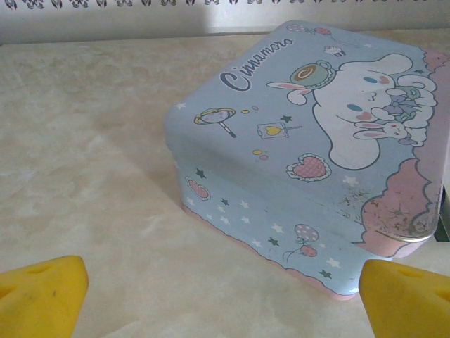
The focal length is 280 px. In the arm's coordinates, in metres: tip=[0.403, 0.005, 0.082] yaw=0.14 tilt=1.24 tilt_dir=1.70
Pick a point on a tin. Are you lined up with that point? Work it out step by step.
Tin: pixel (310, 155)
Going straight down, the gripper lands at: (218, 331)
Offset right in the image ≈ 0.041 m
Offset up in the image ≈ 0.054 m
Image right, in the arm's axes = (cos(yaw), sin(yaw)) = (cos(0.14), sin(0.14)) = (0.990, 0.140)
Image up, in the arm's axes = (-sin(yaw), cos(yaw)) = (-0.140, 0.990)
Move = offset right · image right + offset up · image up = 0.041 · (0.990, 0.140) + 0.054 · (-0.140, 0.990) = (0.033, 0.059) m
Target = tip + move = (0.403, 0.005) + (0.033, 0.059) = (0.436, 0.064) m
Length of the move = √(0.033² + 0.059²) = 0.068 m
Lined up (within 0.02 m)? 0.068 ≥ 0.02, so no
